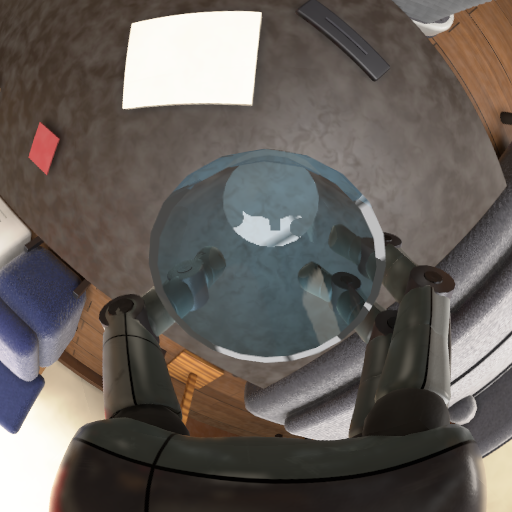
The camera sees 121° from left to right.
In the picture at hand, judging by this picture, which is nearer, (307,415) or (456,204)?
(456,204)

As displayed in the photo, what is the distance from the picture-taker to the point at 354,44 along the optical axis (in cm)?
28.9

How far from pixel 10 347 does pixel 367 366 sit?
129.2cm

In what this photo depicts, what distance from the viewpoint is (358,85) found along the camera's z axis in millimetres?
339

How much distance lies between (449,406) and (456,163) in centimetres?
155.0

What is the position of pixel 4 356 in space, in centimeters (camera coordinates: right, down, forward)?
(-127.9, 51.1, 66.7)

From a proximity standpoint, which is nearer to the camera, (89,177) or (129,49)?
(129,49)

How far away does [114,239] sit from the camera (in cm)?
50.8

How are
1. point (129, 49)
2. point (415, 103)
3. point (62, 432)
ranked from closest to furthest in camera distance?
point (129, 49), point (415, 103), point (62, 432)

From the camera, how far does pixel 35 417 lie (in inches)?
39.83

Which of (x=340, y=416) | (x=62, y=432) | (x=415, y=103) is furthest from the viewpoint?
(x=62, y=432)

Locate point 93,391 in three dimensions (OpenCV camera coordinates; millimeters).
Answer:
(-1454, 1213, 1582)

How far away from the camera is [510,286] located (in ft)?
1.80

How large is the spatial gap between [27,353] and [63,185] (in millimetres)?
843

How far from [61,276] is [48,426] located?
1.38 metres

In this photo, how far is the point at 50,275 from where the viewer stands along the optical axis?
923 mm

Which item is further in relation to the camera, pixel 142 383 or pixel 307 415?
pixel 307 415

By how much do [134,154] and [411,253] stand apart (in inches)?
25.66

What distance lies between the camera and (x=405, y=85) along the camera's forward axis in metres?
0.32

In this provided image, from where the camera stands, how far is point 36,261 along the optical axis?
2.929ft

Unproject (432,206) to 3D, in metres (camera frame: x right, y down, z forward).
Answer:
(0.399, -0.112, 0.437)

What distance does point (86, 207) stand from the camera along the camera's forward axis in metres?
0.47

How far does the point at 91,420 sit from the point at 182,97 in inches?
91.88
